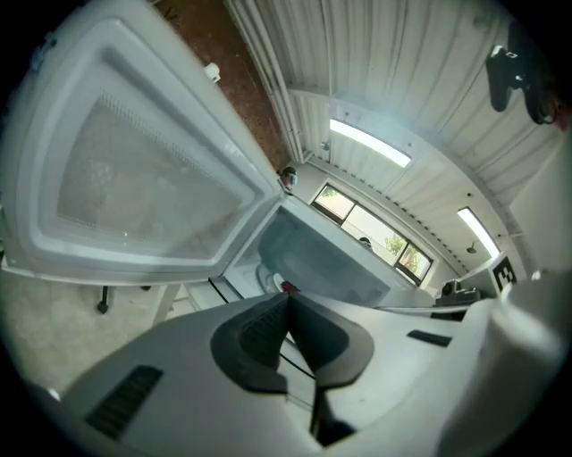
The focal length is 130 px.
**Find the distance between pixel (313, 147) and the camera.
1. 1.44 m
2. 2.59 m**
2

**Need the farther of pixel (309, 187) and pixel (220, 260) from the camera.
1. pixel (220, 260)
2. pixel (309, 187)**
2

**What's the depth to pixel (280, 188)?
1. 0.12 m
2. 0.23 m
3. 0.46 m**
2

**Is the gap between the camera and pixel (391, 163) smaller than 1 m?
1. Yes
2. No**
2

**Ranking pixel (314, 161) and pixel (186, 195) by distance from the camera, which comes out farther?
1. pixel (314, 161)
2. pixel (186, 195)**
1

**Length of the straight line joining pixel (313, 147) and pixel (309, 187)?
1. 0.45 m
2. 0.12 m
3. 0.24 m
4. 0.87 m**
4

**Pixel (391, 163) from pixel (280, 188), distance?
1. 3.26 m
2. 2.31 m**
2

